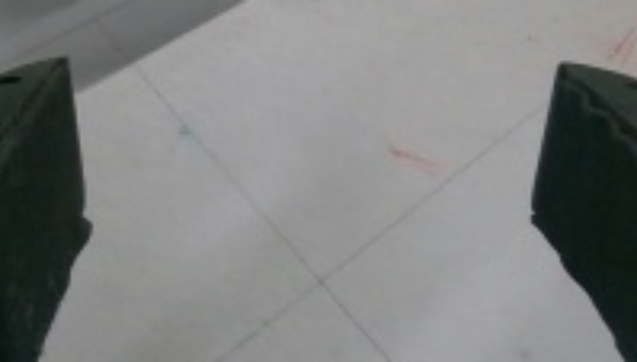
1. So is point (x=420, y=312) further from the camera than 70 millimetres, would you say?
Yep
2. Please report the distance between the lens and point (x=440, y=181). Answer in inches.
7
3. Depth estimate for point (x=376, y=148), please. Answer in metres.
0.18
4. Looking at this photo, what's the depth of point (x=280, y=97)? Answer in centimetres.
18
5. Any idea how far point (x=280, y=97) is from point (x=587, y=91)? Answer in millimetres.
95
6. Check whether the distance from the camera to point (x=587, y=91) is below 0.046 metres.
Nope
